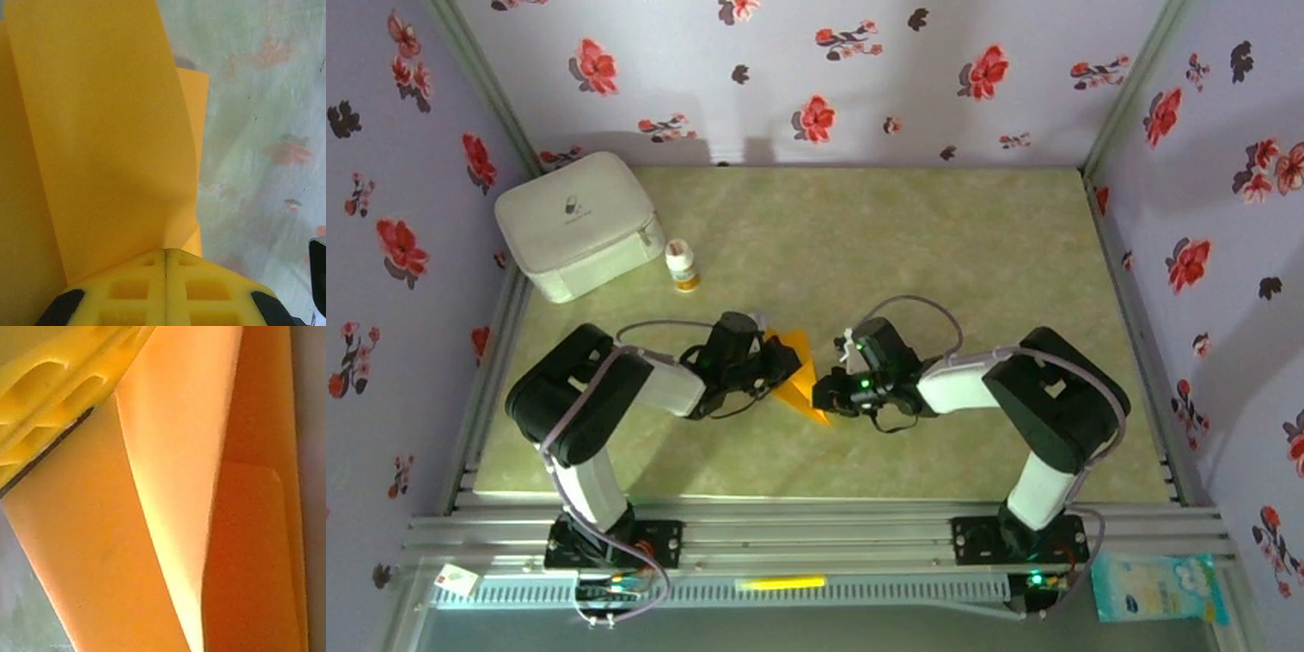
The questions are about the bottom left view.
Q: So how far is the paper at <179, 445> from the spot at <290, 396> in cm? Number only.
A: 2.2
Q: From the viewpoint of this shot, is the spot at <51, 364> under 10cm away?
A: Yes.
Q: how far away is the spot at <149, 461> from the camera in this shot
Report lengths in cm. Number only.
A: 9.6
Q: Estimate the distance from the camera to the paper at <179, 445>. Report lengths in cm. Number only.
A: 8.9
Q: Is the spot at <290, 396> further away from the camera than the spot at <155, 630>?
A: No.
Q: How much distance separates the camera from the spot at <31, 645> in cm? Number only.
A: 16.1
